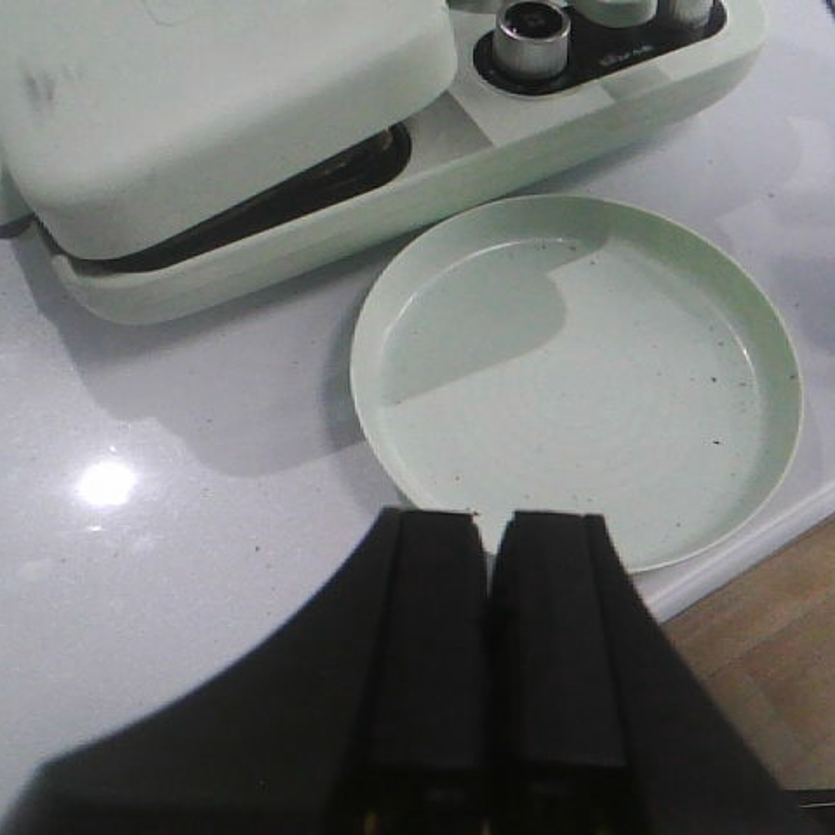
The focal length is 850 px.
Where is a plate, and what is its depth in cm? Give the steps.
Location: (564, 352)
Edge pixels: (352, 348), (800, 409)
Size in pixels = sqrt((800 - 352)^2 + (409 - 348)^2) = 452 px
Actual size: about 18.3 cm
Depth = focal length * actual size / size in pixels = 850 * 18.3 / 452 = 34.4 cm
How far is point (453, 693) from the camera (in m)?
0.080
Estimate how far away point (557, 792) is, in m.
0.071
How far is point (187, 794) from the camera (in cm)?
6.3
